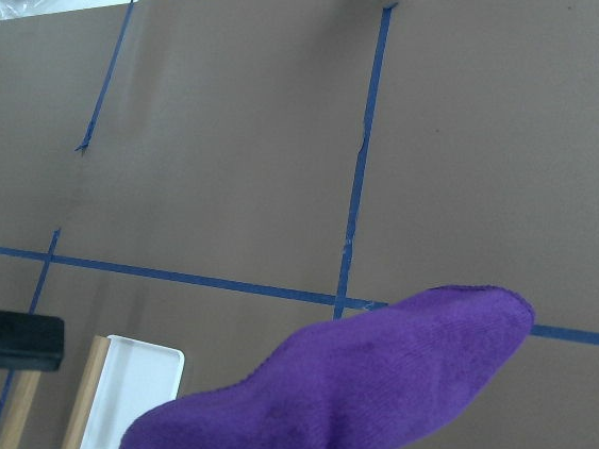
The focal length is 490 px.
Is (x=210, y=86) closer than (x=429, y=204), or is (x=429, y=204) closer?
(x=429, y=204)

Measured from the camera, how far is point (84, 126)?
27.49 inches

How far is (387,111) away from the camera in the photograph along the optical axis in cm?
53.4

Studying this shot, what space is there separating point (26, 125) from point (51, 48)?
0.454ft

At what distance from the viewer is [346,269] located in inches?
19.44

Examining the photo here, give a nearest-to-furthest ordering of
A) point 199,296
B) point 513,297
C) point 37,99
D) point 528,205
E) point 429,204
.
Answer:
1. point 513,297
2. point 528,205
3. point 429,204
4. point 199,296
5. point 37,99

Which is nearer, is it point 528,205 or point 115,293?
point 528,205

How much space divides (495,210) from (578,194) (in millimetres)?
69

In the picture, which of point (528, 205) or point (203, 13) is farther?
point (203, 13)

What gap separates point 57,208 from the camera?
0.67 metres

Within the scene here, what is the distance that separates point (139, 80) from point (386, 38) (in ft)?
1.14

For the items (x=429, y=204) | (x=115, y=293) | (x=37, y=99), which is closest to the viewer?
(x=429, y=204)

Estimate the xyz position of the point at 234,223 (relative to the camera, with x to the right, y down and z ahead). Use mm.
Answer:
(-74, -1, 558)

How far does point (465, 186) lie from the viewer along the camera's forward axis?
478 millimetres

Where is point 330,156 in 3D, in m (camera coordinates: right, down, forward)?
(0.034, -0.074, 0.541)

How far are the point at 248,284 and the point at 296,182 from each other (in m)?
0.12

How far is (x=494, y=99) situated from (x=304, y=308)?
0.28 meters

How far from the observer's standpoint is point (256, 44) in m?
0.63

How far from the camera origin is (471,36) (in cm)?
52.7

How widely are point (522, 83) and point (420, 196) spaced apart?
150mm

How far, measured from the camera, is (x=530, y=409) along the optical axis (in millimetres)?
401

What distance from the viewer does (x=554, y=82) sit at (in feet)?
1.57

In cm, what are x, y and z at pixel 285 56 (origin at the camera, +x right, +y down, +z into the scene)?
(-1.7, -20.7, 60.8)
